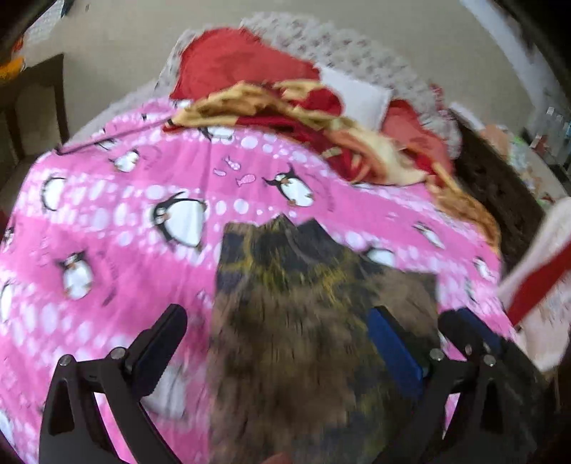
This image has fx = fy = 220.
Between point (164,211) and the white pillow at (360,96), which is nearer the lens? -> Point (164,211) is nearer.
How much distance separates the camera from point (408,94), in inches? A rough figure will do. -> Point (408,94) sits about 24 in away.
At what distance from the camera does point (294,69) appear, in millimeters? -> About 463 mm.
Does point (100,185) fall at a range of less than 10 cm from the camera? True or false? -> false
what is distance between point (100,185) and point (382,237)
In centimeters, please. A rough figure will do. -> Roughly 30 cm.
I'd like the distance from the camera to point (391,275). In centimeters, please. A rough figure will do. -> Around 18 cm.
